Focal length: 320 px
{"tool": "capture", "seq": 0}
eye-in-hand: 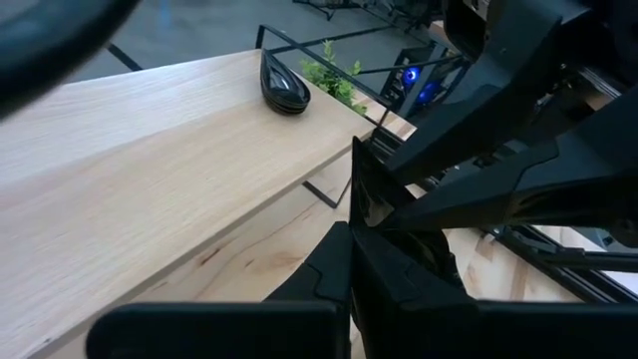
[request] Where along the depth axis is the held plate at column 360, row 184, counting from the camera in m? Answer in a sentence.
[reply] I'd estimate 0.121 m.
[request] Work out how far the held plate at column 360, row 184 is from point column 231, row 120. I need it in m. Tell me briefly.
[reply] ~0.225 m
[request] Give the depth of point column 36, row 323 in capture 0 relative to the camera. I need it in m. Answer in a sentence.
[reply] That's 0.153 m.
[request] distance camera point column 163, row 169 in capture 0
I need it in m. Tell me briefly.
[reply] About 0.245 m.
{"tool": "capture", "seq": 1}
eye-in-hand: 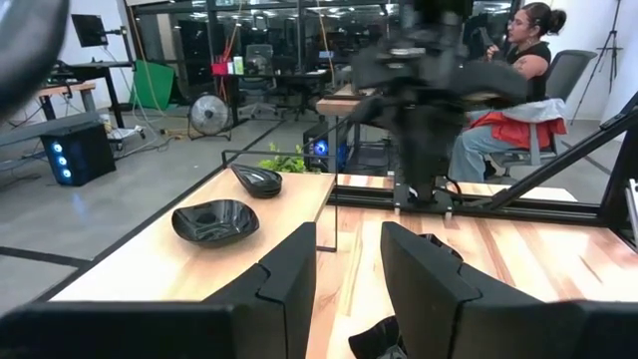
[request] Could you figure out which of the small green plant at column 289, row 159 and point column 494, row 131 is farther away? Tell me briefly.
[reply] Point column 494, row 131.
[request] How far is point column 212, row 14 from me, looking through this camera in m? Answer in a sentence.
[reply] I'd estimate 4.184 m.
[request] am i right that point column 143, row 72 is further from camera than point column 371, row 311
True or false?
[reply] true
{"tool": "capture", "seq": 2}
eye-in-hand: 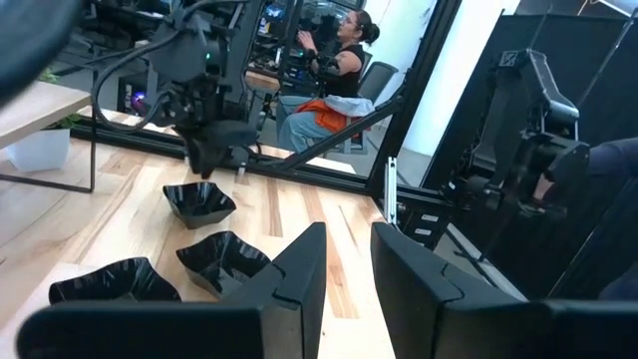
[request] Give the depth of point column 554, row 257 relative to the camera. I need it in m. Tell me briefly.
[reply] Approximately 2.075 m.
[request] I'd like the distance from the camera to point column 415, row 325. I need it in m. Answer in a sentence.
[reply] Point column 415, row 325 sits about 0.071 m away.
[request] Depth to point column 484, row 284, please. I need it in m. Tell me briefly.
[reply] 0.065 m from the camera.
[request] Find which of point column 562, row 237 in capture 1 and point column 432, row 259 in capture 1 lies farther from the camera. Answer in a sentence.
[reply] Point column 562, row 237 in capture 1 is more distant.
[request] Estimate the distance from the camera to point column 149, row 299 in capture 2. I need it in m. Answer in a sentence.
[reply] It's about 0.335 m away.
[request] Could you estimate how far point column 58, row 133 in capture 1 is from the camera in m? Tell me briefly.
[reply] 2.758 m or so.
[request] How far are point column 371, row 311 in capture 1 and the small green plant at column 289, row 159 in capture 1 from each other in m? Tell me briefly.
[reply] Best guess: 0.296 m.
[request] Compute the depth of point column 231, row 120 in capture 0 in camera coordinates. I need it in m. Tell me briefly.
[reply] Looks like 0.313 m.
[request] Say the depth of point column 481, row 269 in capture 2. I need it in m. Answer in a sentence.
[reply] Its depth is about 2.473 m.
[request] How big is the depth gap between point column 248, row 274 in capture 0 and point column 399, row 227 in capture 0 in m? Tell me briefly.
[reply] Approximately 0.242 m.
